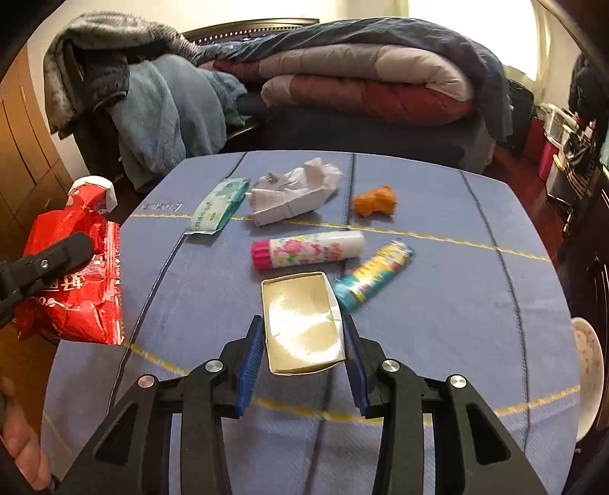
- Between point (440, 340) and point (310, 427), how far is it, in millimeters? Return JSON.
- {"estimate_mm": 106}
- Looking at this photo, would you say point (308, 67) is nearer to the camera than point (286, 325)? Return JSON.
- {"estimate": false}
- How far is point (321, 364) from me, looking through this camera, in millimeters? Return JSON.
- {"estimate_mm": 97}
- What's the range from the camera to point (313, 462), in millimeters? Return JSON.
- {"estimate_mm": 100}
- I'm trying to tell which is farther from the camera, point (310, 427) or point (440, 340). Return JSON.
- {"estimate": "point (440, 340)"}
